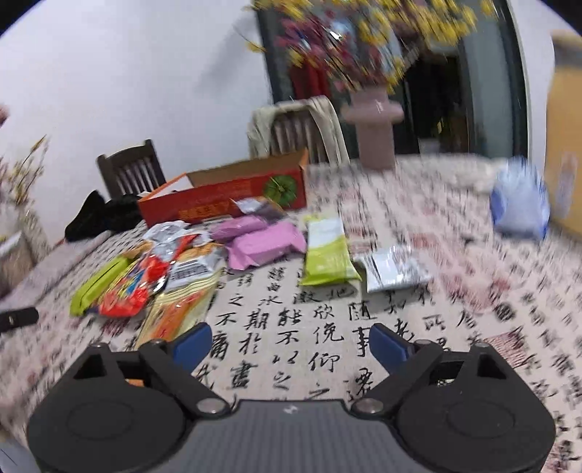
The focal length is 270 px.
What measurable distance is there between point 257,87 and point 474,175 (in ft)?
5.923

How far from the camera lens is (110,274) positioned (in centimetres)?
32.1

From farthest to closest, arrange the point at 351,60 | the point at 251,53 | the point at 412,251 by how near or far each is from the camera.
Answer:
the point at 251,53, the point at 351,60, the point at 412,251

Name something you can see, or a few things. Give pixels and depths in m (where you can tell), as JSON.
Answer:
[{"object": "blue-white bag", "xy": [520, 204], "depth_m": 0.237}, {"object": "green packet", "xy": [327, 255], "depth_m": 0.263}, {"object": "silver packet", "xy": [395, 269], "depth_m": 0.233}, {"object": "yellow carton", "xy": [566, 146]}, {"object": "box", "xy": [226, 200], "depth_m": 0.444}]

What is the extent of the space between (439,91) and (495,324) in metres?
3.976

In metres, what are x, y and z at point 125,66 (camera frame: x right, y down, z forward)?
(-0.870, -1.019, 0.922)

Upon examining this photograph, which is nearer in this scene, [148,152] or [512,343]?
[512,343]

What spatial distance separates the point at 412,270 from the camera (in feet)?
0.754

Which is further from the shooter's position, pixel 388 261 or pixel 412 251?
pixel 412 251

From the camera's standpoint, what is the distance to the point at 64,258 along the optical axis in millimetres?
478

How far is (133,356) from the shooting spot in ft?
0.256

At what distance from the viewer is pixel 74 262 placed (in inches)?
17.15

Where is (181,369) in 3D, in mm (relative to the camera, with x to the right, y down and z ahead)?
(-32, 31, 70)

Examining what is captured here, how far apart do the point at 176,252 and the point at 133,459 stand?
1.010 feet

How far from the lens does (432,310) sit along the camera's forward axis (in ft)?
0.645

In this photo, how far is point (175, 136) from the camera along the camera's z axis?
1474mm

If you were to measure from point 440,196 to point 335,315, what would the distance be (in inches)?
12.80

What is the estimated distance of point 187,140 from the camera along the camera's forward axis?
1617 millimetres
